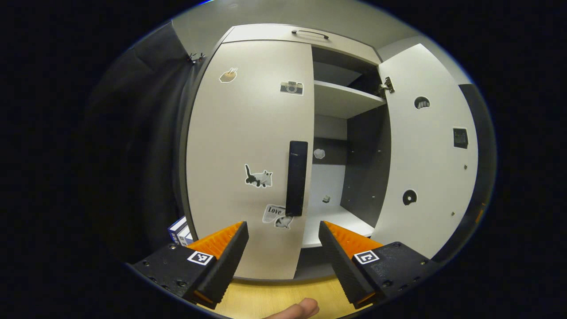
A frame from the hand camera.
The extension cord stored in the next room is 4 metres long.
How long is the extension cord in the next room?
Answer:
4 metres
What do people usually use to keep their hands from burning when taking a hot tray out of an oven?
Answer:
Oven mitts
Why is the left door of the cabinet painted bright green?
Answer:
The left door isn't bright green; it is a pale, off-white colour.
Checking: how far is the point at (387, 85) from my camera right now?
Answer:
25.9 cm
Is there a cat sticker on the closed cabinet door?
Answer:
Yes, there is.
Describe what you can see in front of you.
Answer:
A pale cabinet decorated with stickers stands with its right door open, showing shelves inside, while two black and orange gripper fingers reach in from below and a person's fingers show at the bottom edge.
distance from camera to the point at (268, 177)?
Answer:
25.5 cm
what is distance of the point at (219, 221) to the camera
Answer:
25.1 cm
